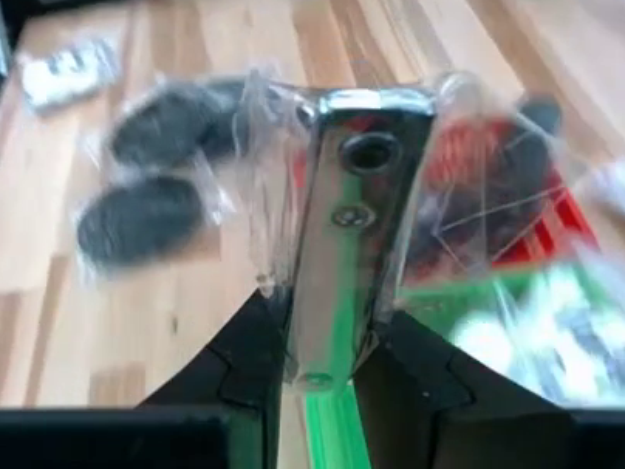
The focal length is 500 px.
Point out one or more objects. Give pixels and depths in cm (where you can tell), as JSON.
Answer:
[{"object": "small silver tube", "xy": [350, 203], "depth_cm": 6.6}, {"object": "loose clear film", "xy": [478, 203]}]

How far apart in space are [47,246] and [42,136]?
138 millimetres

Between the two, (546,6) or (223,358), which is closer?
(223,358)

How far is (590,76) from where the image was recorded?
1.420 feet

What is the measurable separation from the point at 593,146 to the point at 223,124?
282 millimetres

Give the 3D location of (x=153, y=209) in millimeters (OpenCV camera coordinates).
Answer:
(-120, -19, 370)

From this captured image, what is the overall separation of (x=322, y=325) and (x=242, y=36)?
1.635ft

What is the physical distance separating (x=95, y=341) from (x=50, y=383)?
0.04 m

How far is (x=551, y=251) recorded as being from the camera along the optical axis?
29.3 cm

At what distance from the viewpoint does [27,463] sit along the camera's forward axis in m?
0.04

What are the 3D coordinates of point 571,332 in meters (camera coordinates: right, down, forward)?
(0.116, 0.044, 0.238)

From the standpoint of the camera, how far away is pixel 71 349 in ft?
1.07

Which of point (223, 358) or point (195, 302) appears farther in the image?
point (195, 302)

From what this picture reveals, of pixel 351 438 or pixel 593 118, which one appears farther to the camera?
pixel 593 118

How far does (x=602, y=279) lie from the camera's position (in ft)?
0.81

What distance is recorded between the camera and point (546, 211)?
0.983ft

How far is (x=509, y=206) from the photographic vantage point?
0.29 meters

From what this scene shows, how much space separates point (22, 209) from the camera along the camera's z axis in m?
0.41
